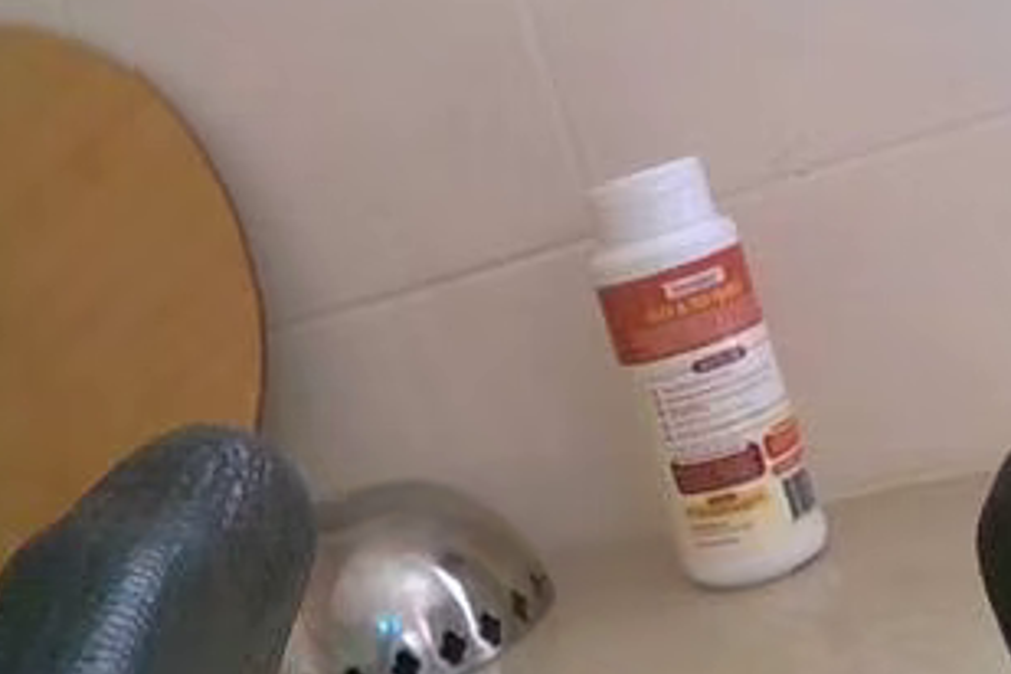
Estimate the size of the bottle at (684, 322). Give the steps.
True span ~ 13.5 cm
Edge pixels: (636, 171), (767, 579)
Span in pixels = sqrt((767 - 636)**2 + (579 - 171)**2) = 429 px
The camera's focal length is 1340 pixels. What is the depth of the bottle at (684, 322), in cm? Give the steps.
Distance = focal length * true span / span in pixels = 1340 * 13.5 / 429 = 42.2 cm
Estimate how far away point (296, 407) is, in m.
0.55
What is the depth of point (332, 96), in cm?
52.4
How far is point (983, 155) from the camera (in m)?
0.44
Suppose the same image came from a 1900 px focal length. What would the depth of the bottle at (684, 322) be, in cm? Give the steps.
Distance = focal length * true span / span in pixels = 1900 * 13.5 / 429 = 59.8 cm
